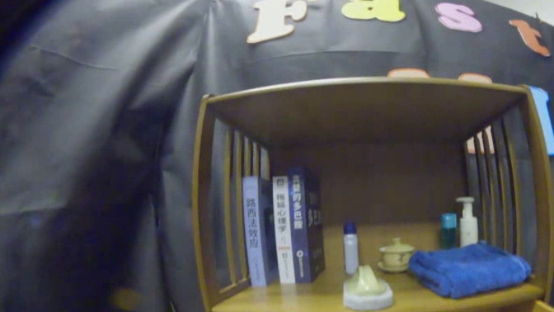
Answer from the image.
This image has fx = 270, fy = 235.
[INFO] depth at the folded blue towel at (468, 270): 28 centimetres
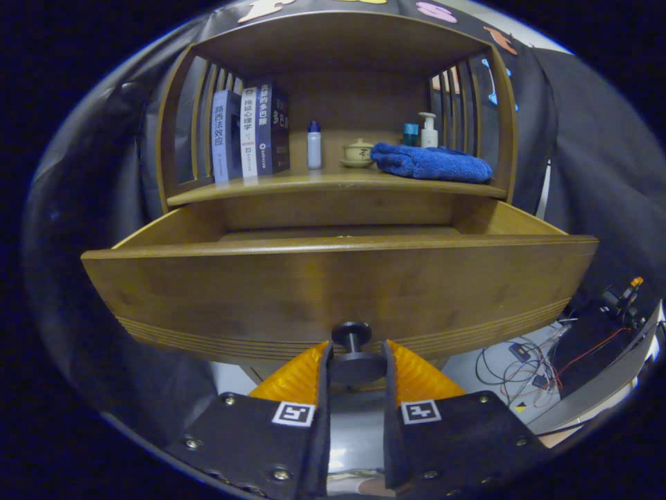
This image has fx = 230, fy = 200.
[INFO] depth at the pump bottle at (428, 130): 46 centimetres
